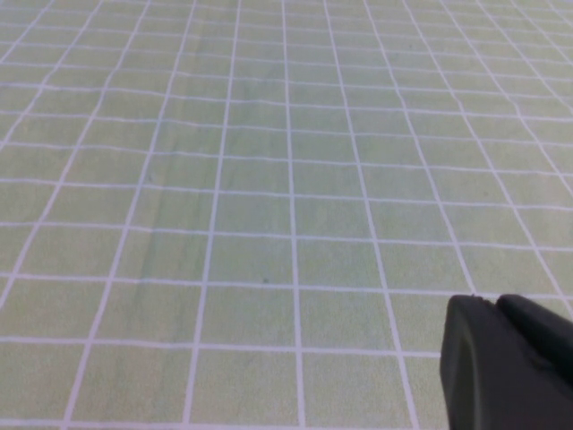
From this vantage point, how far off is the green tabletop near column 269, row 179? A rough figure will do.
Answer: It's about 14 inches away.
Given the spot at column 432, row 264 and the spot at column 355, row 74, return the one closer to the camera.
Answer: the spot at column 432, row 264
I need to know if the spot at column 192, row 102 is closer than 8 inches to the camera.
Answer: No.
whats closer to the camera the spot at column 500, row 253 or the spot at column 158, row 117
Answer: The spot at column 500, row 253 is nearer.
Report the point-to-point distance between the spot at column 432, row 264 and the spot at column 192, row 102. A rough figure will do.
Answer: Straight line: 9 inches.
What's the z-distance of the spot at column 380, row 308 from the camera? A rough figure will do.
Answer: It's 11 inches away.
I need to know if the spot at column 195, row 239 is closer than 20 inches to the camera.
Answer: Yes.
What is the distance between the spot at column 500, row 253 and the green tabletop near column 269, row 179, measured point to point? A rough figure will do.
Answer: The distance is about 6 inches.
